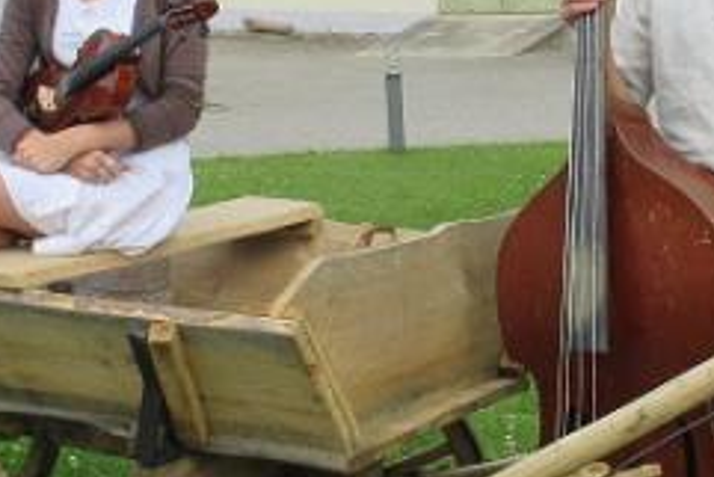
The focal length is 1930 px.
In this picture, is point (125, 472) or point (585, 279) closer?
point (585, 279)

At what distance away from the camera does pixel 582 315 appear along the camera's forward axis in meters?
3.65

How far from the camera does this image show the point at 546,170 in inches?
493

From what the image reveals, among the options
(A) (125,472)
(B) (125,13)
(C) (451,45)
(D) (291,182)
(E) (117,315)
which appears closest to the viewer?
(E) (117,315)

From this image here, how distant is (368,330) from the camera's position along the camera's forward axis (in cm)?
368

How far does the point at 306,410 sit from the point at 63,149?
39.7 inches

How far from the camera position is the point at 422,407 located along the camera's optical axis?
3859mm

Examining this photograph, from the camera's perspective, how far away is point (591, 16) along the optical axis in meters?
3.69

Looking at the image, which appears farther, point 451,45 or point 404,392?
point 451,45

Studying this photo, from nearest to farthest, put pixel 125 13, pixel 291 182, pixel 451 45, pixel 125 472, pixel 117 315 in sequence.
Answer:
pixel 117 315
pixel 125 13
pixel 125 472
pixel 291 182
pixel 451 45

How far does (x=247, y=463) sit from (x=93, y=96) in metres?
0.93

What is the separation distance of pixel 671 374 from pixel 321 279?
0.68 metres

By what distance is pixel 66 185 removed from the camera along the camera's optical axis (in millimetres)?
4134

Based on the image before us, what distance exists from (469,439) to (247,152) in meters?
10.0

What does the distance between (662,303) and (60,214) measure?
1321mm

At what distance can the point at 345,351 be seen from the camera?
361 centimetres

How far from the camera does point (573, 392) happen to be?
12.2 ft

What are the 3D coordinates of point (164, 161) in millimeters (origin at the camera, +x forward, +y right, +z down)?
(4233, -420, -169)

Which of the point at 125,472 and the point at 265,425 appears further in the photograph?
the point at 125,472

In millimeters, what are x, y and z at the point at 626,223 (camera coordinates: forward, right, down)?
(3629, 508, -28)

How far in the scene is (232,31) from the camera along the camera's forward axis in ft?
90.7

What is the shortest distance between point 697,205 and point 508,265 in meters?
0.42

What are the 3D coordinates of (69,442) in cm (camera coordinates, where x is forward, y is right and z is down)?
(402, -59, 42)
